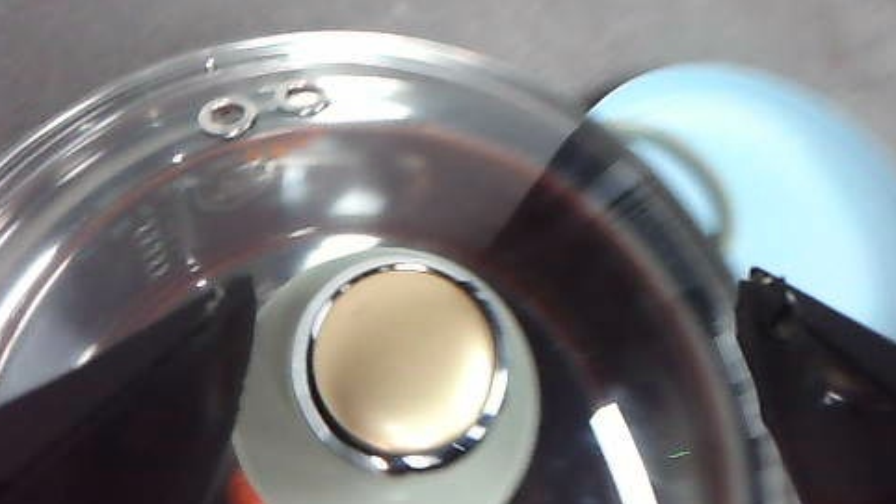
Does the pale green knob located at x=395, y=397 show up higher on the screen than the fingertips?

no

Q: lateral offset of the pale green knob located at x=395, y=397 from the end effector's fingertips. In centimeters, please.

2.2 left

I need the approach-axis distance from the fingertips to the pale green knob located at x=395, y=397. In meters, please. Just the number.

0.030

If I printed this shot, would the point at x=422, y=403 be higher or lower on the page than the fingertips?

lower

